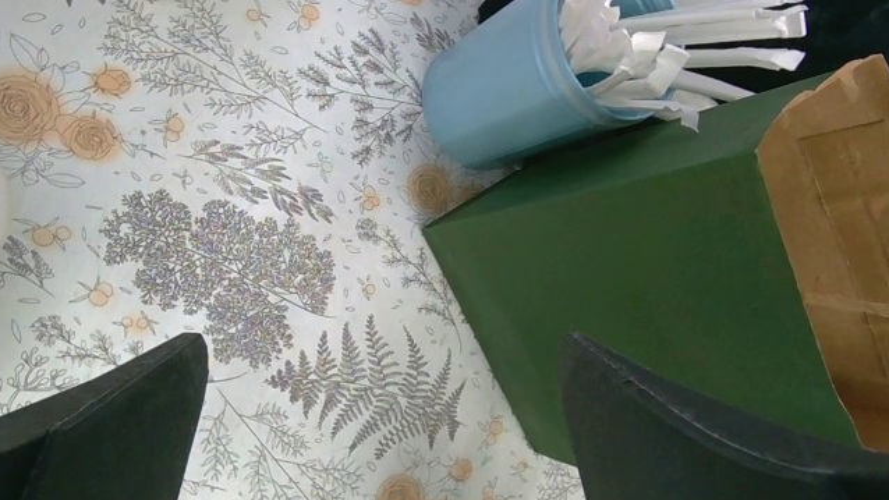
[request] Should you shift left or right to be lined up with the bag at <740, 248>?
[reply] Right
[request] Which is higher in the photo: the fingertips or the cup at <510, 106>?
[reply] The cup at <510, 106>
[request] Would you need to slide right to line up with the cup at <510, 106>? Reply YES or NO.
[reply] YES
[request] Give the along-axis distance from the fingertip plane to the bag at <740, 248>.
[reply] About 3.1 in
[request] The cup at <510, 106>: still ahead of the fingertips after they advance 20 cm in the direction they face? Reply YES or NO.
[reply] YES
